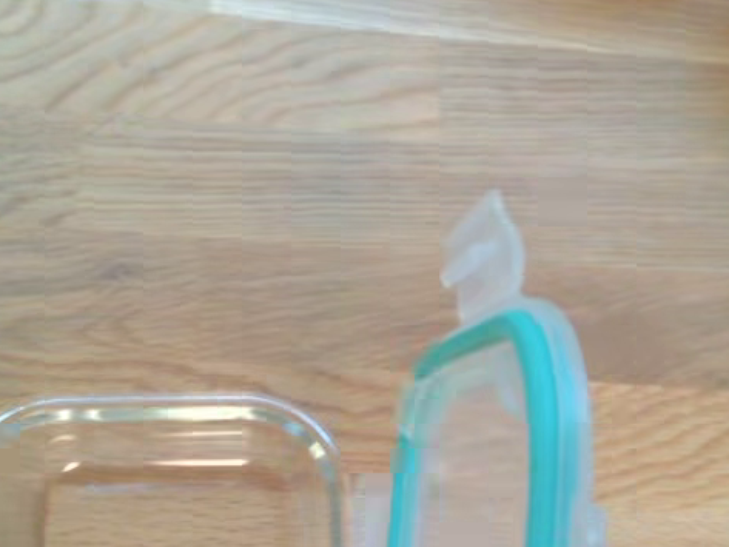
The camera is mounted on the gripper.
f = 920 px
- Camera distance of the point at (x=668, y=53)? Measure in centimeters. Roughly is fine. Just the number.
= 43
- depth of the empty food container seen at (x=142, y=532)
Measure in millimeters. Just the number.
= 341
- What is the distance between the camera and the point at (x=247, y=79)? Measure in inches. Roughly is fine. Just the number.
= 16
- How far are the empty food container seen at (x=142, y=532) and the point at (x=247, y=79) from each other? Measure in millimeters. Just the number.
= 190
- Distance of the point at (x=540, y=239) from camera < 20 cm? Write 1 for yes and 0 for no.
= 0
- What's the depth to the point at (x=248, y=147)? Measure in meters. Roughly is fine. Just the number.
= 0.39
